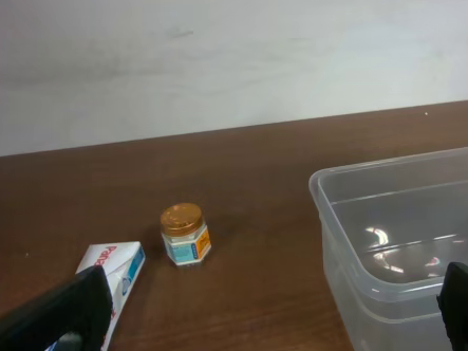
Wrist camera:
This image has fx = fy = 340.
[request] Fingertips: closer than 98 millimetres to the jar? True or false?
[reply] false
